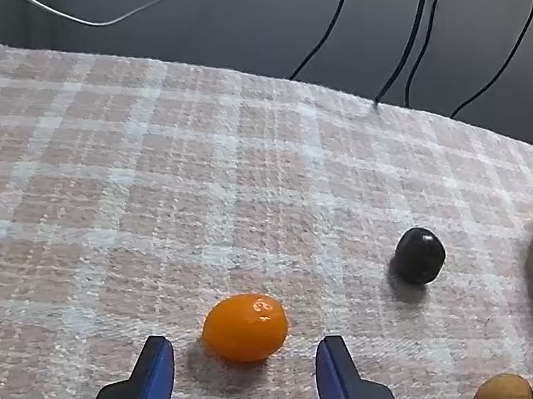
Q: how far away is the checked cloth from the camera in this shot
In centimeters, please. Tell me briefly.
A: Its depth is about 19.8 cm.
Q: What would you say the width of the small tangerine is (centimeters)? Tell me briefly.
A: roughly 2.9 cm
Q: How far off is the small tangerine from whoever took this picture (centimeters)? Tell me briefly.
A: It's 14.0 cm away.
